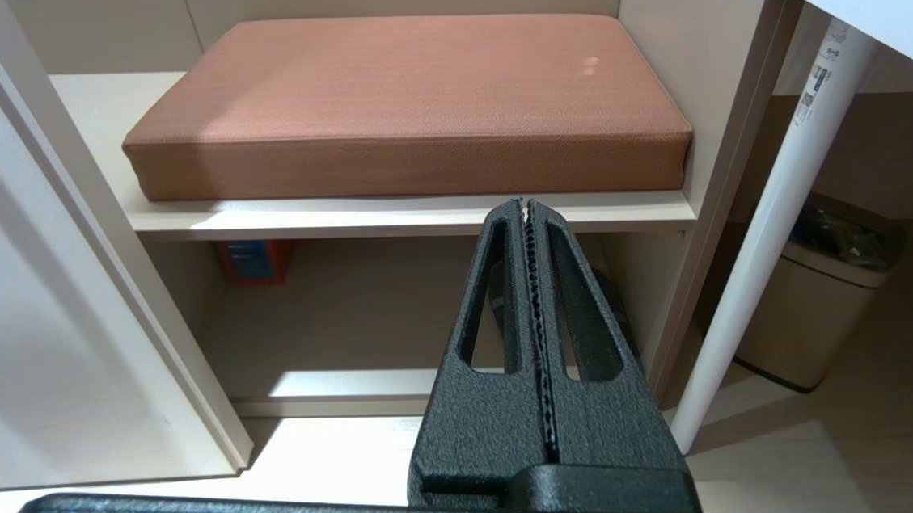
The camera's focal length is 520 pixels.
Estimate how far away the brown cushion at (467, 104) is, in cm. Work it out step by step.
True span ≈ 67.2 cm
Edge pixels: (149, 111), (671, 100)
Apparent span = √((671 - 149)² + (111 - 100)²) = 522 px
Depth = focal length · true span / apparent span = 520 · 67.2 / 522 = 66.9 cm
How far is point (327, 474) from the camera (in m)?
0.827
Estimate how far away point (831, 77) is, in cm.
42.4
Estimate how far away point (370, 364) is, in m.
0.909
